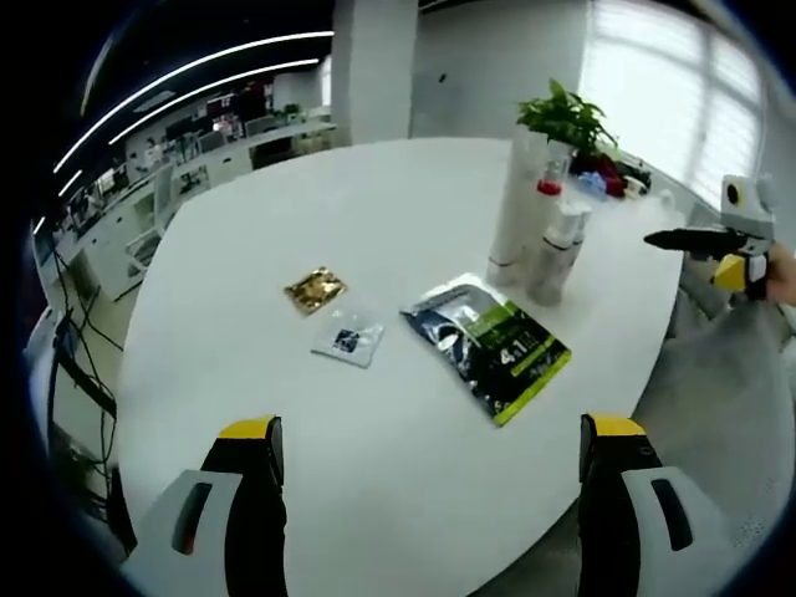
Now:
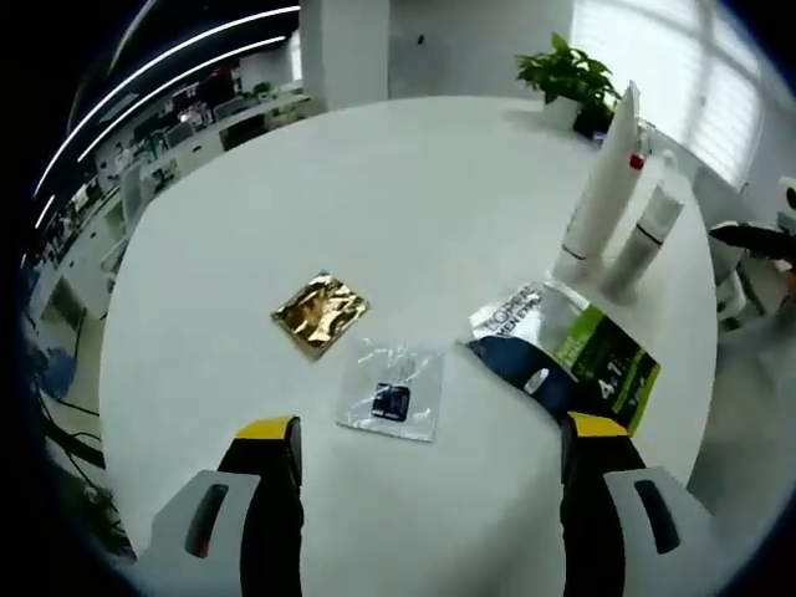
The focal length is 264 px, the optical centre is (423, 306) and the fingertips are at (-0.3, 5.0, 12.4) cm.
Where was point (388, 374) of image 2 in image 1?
[349, 325]
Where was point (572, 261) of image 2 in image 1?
[496, 269]
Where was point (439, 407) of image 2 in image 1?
[376, 347]
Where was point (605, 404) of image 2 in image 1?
[504, 368]
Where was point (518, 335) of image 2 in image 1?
[439, 312]
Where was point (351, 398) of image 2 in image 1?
[322, 337]
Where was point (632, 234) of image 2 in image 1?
[541, 244]
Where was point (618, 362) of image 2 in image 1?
[525, 342]
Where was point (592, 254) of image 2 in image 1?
[513, 262]
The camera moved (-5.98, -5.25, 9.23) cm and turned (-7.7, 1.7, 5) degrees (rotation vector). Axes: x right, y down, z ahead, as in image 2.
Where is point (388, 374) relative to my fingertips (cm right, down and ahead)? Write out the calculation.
Same point in image 1: (349, 325)
Lens distortion: small
With the camera's turn undone = (349, 325) rotated by (7.7, -1.7, -5) degrees = (341, 296)
Disparity in y = 296 − 374 = -78 px
Pixels from centre = 296 − 306 = -10 px
Depth = (focal length × move down − pixels from centre × move ahead) ÷ disparity = (264 × (-5.25) − (-10) × 9.23) ÷ (-78) = (-1386 − (-92.3)) ÷ (-78) = -1293.7 ÷ (-78) = 16.6 cm
Right of the camera = (x − centre x) × depth ÷ focal length = (388 − 423) × 16.6 ÷ 264 = -2.2 cm
Down from the camera = (y − centre y) × depth ÷ focal length = (374 − 306) × 16.6 ÷ 264 = 4.3 cm
From the fingertips = (right, down, depth) − fingertips = (-2.2, 4.3, 16.6) − (-0.3, 5.0, 12.4) = (-1.9, -0.7, 4.2) cm
Between the fingers? no
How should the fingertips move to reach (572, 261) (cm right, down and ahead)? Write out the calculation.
Same point in image 1: (496, 269)
Lens distortion: too large to triangulate
Depth by eye ≈ 20.2 cm
Right of the camera ≈ 13.1 cm
Down from the camera ≈ -3.9 cm
From the fingertips = (right, down, depth) − fingertips = (13.1, -3.9, 20.2) − (-0.3, 5.0, 12.4) = (13.4, -8.9, 7.8) cm
Between the fingers? no
